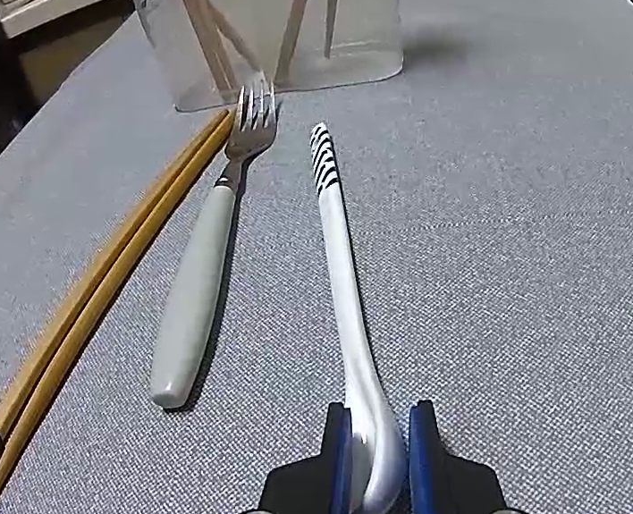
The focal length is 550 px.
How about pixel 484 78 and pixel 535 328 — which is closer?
pixel 535 328

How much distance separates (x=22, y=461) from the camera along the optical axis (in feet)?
0.494

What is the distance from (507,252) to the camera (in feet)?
0.553

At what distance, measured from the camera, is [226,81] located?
0.301 metres

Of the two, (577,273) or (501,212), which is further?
(501,212)

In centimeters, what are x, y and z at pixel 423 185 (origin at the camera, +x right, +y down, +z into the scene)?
(4.0, -2.7, 20.5)

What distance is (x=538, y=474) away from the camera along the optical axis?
0.370 feet

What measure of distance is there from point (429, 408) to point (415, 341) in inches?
1.57

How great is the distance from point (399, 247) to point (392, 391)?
0.187ft

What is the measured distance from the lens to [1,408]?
0.537 ft

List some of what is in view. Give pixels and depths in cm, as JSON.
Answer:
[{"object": "white spoon", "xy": [345, 276], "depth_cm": 17.2}]

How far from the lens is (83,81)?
441 mm

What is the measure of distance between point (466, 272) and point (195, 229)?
0.100 meters

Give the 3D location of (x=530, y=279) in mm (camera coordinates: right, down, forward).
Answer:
(65, 6, 158)

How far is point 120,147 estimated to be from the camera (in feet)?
0.990

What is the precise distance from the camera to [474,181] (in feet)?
0.658

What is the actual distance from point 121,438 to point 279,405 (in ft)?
0.165

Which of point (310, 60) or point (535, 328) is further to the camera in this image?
point (310, 60)
